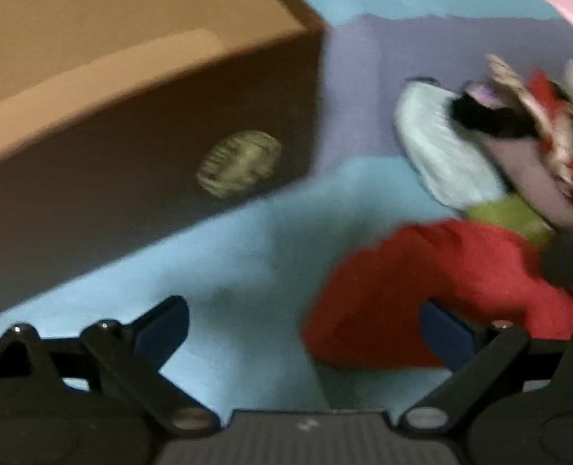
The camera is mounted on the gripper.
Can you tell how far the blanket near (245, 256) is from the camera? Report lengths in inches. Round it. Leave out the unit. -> 9
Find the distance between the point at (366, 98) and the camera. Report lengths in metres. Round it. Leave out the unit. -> 0.29
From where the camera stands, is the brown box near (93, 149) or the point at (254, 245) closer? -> brown box near (93, 149)
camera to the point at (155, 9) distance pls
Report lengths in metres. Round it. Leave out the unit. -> 0.28
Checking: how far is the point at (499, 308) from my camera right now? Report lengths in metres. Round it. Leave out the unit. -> 0.16
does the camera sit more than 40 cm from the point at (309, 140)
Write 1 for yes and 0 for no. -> 0
